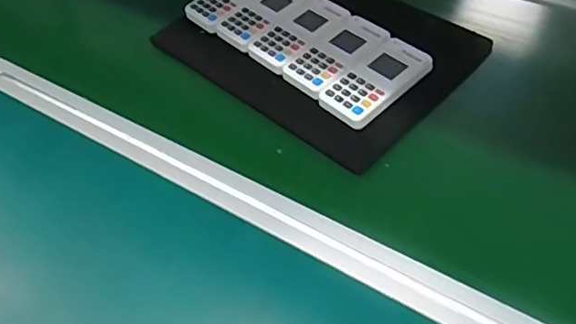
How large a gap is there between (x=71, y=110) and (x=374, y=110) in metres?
0.347

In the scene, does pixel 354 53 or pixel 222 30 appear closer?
pixel 354 53

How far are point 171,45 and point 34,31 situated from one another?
1.453 ft

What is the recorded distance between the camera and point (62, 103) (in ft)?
2.120

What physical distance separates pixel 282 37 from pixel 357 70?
0.108m

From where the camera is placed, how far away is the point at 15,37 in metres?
0.992

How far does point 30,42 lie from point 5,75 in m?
0.374

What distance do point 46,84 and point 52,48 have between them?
18.64 inches

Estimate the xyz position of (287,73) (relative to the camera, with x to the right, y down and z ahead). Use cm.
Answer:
(0.0, -9.8, 61.1)

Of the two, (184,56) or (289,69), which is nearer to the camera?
(289,69)

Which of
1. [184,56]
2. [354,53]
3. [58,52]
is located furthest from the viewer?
[58,52]

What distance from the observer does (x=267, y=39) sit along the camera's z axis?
0.646 meters

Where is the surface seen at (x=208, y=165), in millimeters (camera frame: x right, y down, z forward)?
(-85, 4, 599)

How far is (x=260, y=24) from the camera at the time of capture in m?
0.665

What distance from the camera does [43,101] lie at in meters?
0.655

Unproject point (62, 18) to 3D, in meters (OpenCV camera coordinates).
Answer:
(-0.431, -0.273, 1.057)

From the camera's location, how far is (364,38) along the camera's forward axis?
0.617 metres

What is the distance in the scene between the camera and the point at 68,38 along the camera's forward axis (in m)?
1.105

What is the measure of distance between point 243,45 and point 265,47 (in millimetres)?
29

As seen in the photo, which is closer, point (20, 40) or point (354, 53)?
point (354, 53)

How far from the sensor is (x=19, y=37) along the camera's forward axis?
100.4cm

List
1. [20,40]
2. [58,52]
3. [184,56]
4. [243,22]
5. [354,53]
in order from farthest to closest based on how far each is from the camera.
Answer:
[58,52] → [20,40] → [184,56] → [243,22] → [354,53]

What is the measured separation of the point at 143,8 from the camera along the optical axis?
1.779 metres
